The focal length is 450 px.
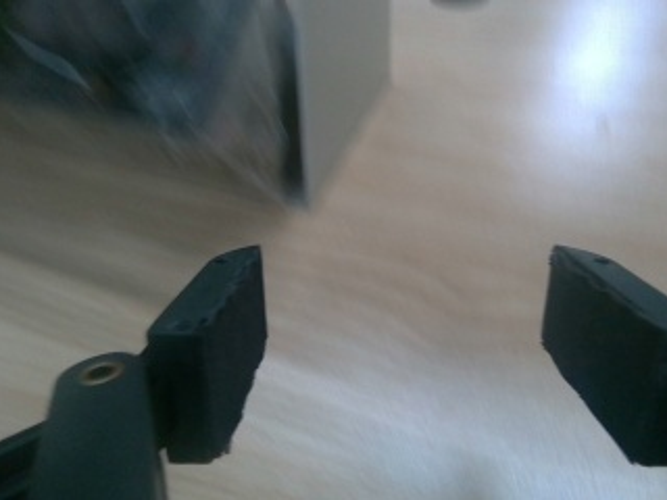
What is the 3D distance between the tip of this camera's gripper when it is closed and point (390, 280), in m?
0.079

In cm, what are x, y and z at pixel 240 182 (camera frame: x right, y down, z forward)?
(-4.8, -3.5, 23.8)

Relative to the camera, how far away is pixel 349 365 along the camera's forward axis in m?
0.169

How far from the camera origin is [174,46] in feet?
0.590

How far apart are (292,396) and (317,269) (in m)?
0.056

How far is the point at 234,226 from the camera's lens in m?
0.218

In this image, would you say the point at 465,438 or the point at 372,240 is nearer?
the point at 465,438

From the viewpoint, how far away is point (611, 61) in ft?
0.918

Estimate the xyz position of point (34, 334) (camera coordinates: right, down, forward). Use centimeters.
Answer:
(-12.2, 3.4, 19.2)

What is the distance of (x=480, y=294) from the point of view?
182 millimetres

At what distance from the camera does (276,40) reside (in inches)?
6.95

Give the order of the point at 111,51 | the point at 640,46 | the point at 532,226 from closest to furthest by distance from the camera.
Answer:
the point at 111,51, the point at 532,226, the point at 640,46

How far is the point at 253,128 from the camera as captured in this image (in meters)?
0.174

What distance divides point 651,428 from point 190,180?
224 mm

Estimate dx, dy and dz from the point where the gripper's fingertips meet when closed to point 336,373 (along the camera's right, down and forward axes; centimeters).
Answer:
(-1.6, 3.7, 5.6)

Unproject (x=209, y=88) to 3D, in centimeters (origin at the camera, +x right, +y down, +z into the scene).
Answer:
(-3.7, -4.9, 13.9)

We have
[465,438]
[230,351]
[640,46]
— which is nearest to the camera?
[230,351]

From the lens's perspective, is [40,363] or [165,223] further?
[165,223]

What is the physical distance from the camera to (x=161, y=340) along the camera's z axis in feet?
0.224

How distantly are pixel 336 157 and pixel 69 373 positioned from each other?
185 millimetres

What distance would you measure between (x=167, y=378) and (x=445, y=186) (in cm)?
18.0

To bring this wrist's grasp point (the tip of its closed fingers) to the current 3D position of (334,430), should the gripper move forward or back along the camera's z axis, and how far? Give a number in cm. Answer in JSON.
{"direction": "forward", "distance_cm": 4.4}

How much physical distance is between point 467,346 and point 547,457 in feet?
0.147

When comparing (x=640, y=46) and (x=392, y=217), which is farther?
(x=640, y=46)

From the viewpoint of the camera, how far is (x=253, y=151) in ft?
0.588

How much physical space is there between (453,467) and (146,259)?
15.5 cm

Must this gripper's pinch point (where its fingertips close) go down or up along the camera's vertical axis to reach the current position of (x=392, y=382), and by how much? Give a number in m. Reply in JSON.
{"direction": "down", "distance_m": 0.040}
